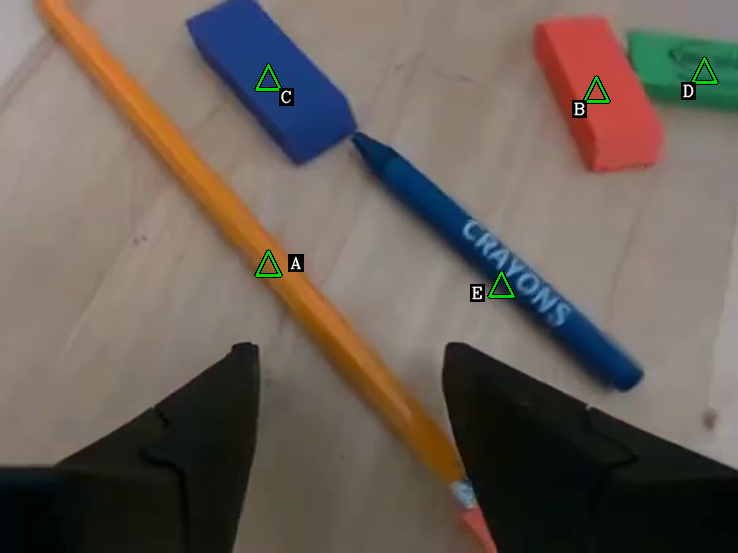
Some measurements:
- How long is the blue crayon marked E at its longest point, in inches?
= 3.6
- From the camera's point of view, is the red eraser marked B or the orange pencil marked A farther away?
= red eraser
